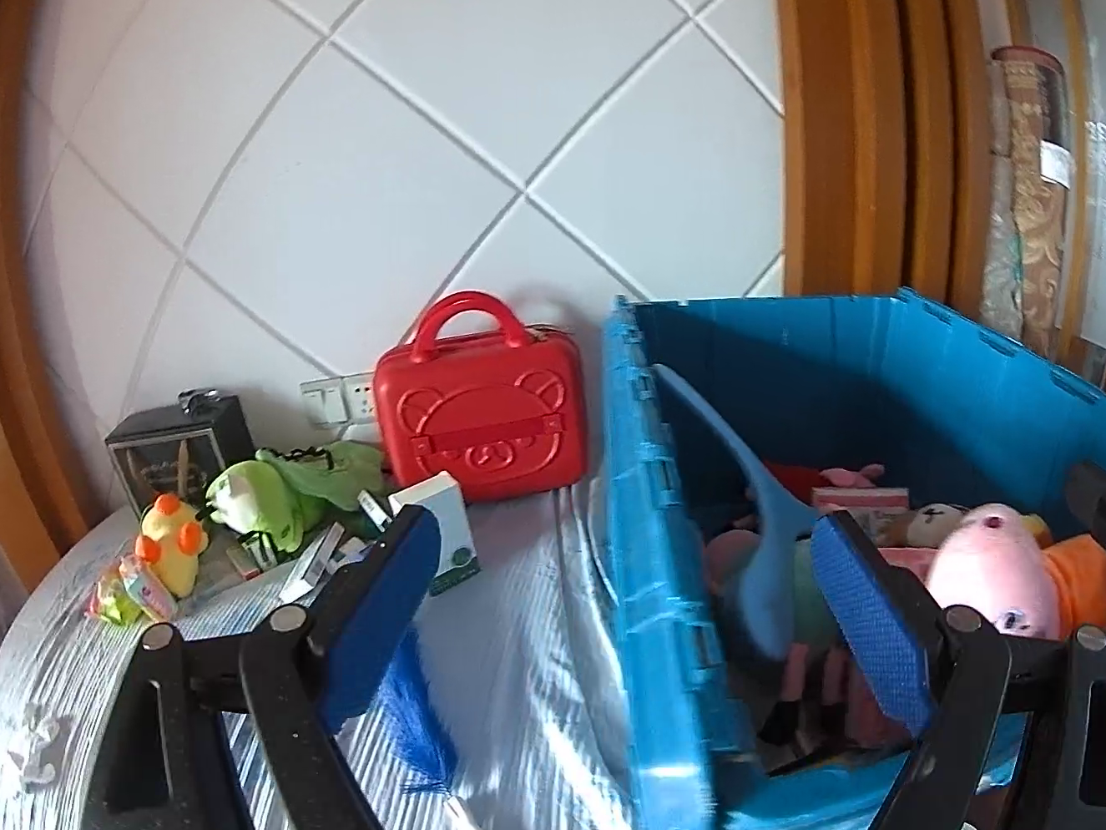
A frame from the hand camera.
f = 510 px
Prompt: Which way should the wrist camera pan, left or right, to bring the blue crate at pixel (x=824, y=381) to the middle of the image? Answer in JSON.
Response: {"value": "right"}

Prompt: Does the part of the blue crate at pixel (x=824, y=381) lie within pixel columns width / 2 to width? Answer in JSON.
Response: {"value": "yes"}

